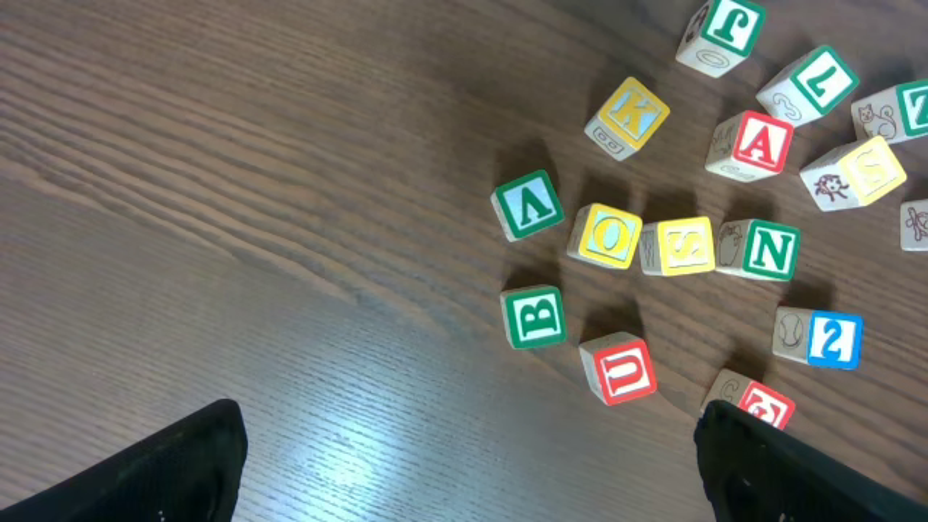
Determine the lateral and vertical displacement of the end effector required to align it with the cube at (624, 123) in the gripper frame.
0.086 meters right, 0.027 meters up

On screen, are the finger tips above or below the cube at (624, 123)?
Below

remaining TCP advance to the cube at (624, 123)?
Approximately 0.193 meters

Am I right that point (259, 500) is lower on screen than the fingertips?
Yes

